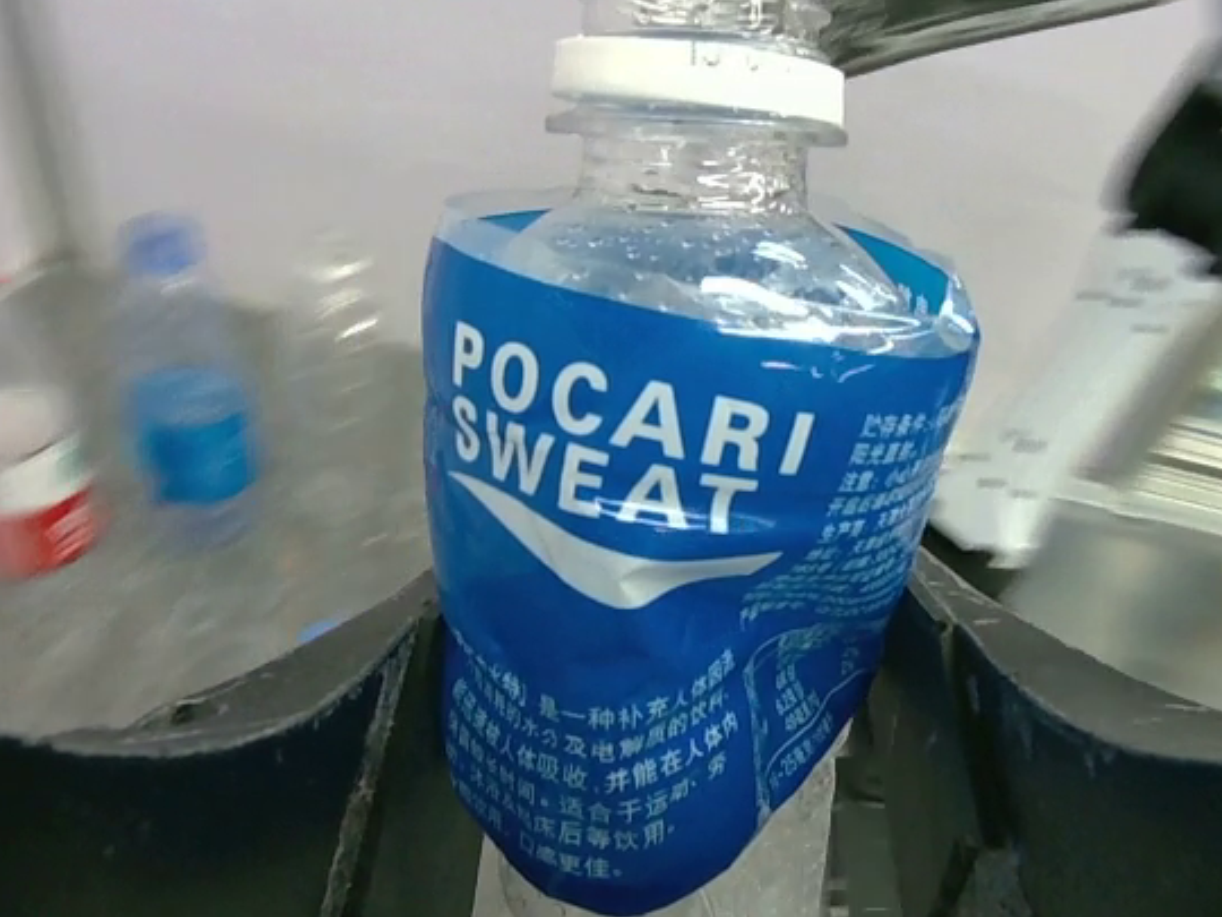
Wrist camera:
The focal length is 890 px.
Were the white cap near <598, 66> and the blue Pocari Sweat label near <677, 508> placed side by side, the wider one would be the blue Pocari Sweat label.
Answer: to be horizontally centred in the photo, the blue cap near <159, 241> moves right.
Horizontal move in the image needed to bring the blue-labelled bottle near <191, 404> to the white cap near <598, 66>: right.
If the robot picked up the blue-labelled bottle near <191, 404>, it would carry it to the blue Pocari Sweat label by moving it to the right in the frame.
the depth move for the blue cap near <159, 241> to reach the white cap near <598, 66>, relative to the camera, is closer
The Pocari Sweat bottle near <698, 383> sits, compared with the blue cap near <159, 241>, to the right in the photo.
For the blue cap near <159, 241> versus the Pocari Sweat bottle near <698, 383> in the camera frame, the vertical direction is up.
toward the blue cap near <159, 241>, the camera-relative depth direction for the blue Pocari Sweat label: farther
